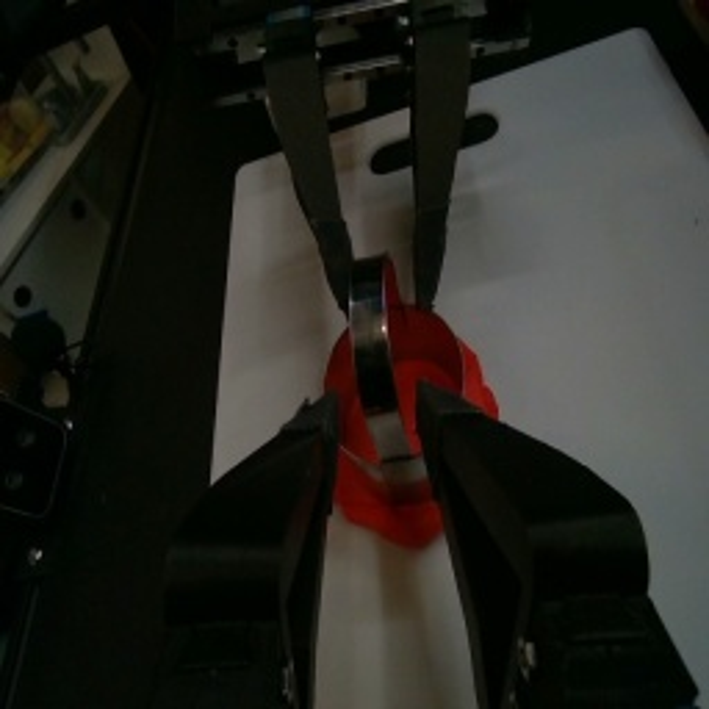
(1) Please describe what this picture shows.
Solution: Two dark robot grippers face each other over a white board, with a shiny metal ring standing between their fingers in soft-looking red material.
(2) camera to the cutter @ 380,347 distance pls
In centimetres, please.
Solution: 13.7cm.
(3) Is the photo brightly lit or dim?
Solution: The photo is dim, with much of the scene in shadow.
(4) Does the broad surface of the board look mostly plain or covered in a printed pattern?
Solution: It looks mostly plain, with no printed pattern.
